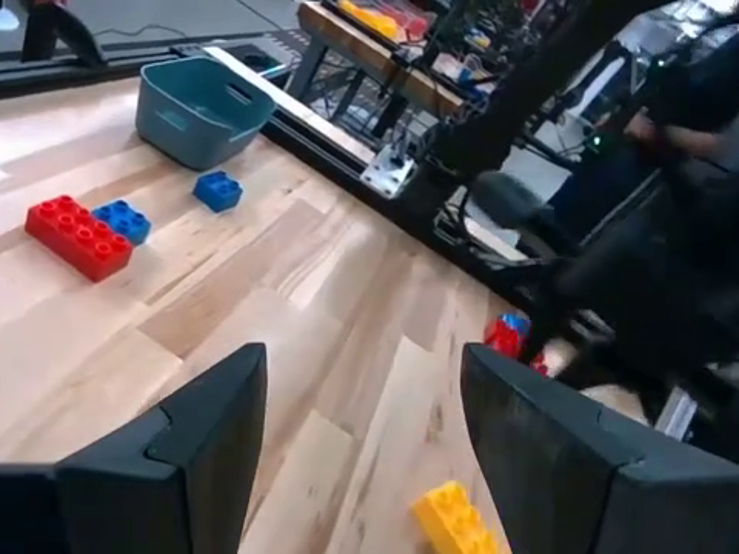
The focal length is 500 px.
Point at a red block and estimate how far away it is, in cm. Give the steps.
Pixel: (65, 228)
Opposite edges: (36, 205), (121, 269)
Size in pixels = √((121 - 36)² + (269 - 205)²) = 106 px
Real size ≈ 6.8 cm
Depth = focal length × real size / size in pixels = 500 × 6.8 / 106 = 32.1 cm
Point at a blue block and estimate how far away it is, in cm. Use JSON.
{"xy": [127, 222], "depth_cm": 36.0}
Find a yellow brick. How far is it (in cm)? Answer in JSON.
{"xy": [448, 516], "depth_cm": 31.5}
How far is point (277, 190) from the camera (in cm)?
54.9
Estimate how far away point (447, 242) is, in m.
0.629
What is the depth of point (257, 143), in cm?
60.9
